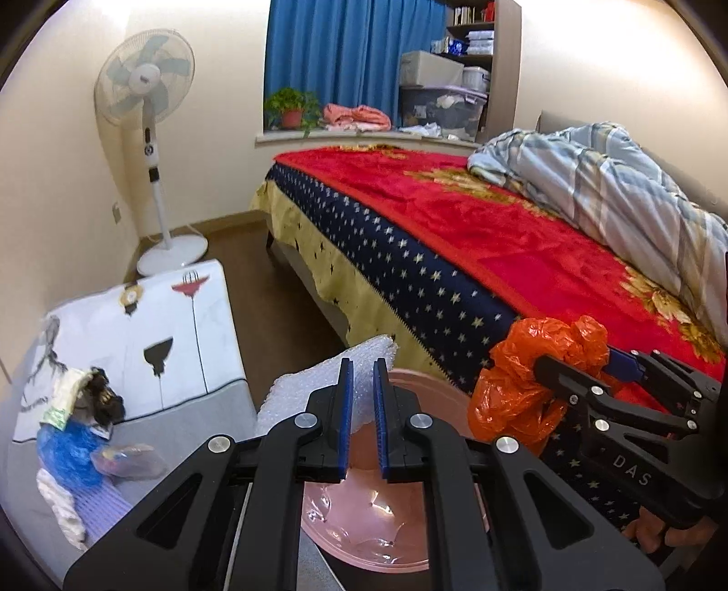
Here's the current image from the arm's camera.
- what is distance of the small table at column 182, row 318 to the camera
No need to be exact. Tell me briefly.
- Looks like 37 cm.
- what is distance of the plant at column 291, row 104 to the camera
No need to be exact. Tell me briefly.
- Looks like 136 cm.
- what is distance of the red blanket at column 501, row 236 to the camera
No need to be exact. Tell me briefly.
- Looks like 37 cm.
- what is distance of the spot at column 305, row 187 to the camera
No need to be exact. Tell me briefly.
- Looks like 66 cm.
